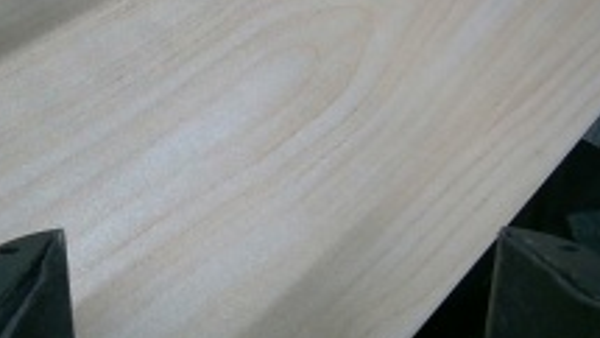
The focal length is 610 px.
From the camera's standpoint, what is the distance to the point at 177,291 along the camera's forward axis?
0.371 feet

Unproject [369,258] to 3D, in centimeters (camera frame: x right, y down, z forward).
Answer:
(1.4, 1.9, 13.0)

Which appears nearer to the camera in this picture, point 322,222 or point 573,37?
point 322,222

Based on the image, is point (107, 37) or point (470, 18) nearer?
point (107, 37)

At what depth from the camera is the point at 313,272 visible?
12.4cm

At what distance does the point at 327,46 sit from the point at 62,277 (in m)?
0.10

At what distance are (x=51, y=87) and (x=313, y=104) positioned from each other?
60 millimetres

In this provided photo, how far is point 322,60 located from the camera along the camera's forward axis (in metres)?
0.15

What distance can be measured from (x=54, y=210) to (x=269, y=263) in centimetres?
4.4

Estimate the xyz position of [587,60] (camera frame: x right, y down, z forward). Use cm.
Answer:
(8.1, -3.0, 18.4)

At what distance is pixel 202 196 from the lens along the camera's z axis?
12.5cm

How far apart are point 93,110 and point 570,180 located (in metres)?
0.24

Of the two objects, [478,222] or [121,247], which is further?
[478,222]

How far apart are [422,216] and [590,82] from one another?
0.07m

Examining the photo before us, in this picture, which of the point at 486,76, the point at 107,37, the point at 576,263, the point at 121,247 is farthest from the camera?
the point at 486,76

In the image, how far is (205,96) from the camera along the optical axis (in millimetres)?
138

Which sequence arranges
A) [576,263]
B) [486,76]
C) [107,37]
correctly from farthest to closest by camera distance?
[486,76], [107,37], [576,263]

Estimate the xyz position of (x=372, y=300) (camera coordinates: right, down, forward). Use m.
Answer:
(0.015, 0.027, 0.125)

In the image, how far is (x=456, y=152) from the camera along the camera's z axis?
0.499ft

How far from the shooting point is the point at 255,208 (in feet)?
0.42

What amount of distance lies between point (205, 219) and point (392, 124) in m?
0.05

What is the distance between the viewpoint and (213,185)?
5.00 inches

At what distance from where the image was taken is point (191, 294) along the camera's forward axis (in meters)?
0.11
